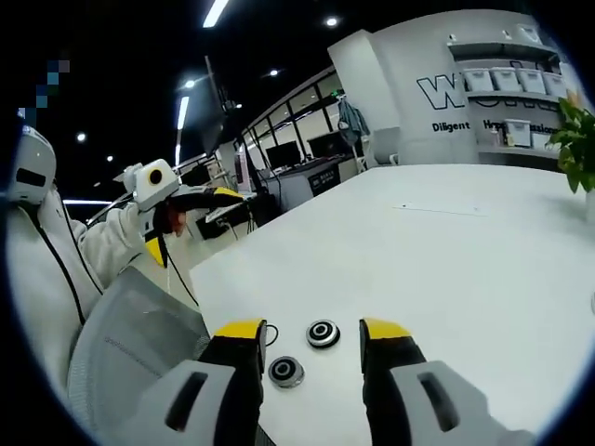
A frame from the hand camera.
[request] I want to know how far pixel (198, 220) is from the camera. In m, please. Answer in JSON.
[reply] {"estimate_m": 3.59}
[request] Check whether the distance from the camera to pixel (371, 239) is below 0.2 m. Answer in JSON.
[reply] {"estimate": false}
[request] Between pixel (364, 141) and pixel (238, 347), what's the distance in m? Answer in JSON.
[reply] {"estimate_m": 2.75}
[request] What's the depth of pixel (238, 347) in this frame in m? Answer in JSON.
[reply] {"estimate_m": 0.07}
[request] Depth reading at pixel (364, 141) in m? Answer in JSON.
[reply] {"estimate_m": 2.40}
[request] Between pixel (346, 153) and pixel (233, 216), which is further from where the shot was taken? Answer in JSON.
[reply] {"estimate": "pixel (233, 216)"}
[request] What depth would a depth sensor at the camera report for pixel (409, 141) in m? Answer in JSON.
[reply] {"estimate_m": 1.17}
